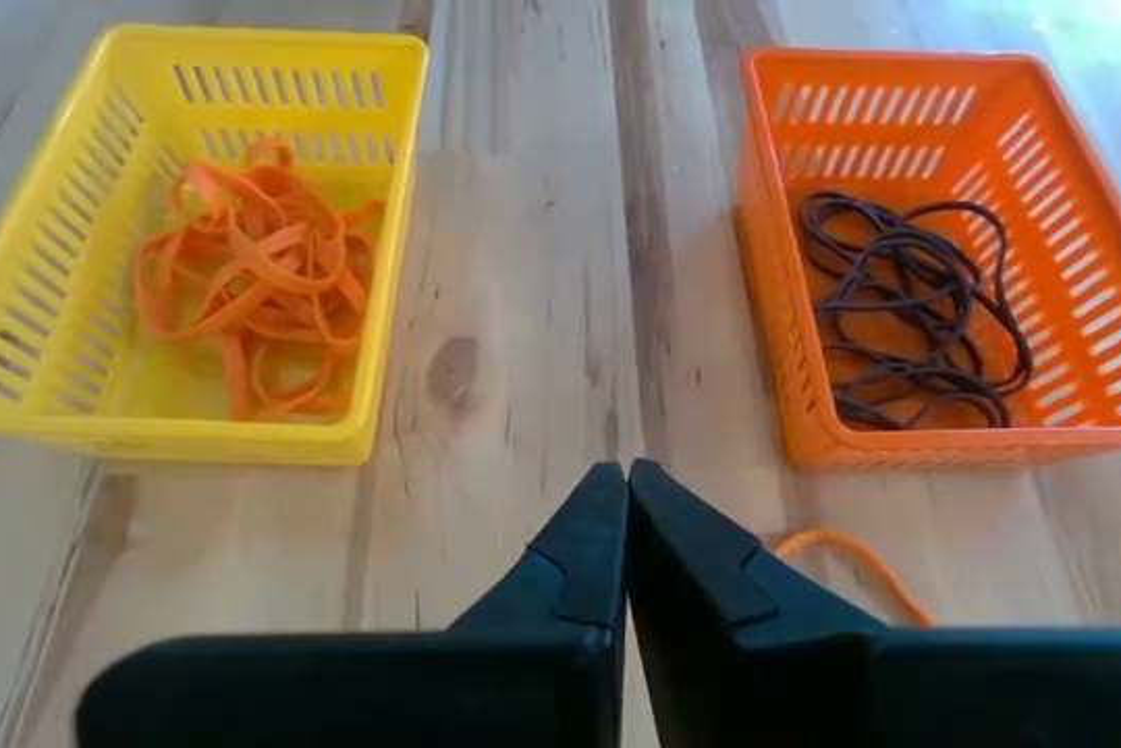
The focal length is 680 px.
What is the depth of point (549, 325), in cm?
24.8
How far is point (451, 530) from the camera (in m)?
0.211
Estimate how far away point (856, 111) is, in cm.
25.5
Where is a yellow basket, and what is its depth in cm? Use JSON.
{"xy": [44, 370], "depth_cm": 19.9}
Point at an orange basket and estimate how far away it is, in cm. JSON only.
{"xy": [908, 131], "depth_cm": 26.2}
